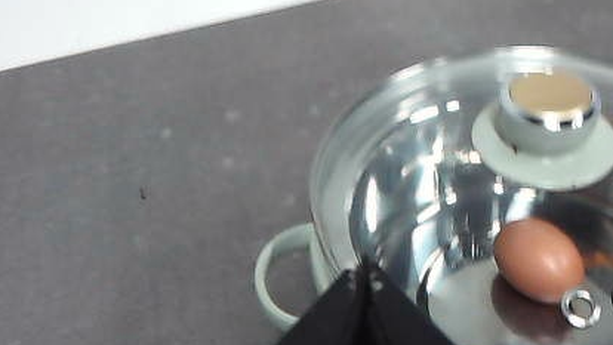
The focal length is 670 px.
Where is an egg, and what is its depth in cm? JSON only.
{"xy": [538, 259], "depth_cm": 39.0}
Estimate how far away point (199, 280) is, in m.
0.498
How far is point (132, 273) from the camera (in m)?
0.509
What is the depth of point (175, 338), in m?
0.461
